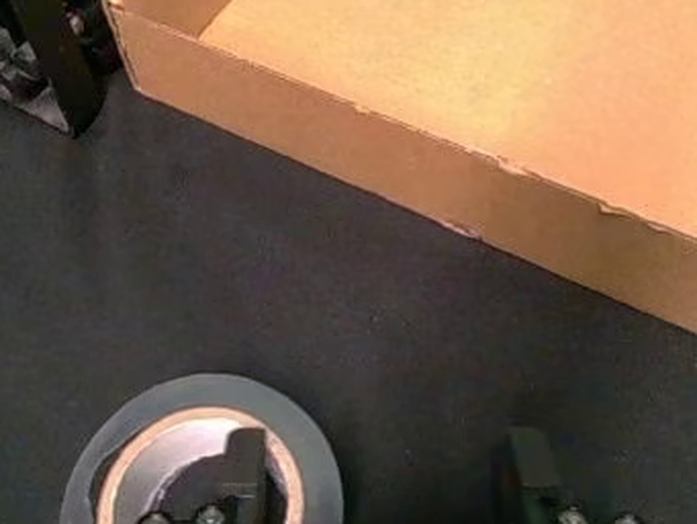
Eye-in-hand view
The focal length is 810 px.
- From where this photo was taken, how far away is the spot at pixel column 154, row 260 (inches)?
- It's 9 in away.
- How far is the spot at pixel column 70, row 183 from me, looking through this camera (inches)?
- The spot at pixel column 70, row 183 sits about 10 in away.
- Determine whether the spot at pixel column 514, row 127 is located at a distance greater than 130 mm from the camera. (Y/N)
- Y
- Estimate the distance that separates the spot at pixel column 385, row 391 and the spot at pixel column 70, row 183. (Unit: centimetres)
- About 12 cm, straight-line.
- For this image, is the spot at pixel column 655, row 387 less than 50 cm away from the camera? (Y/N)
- Y
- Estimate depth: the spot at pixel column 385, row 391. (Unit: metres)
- I'd estimate 0.21 m.
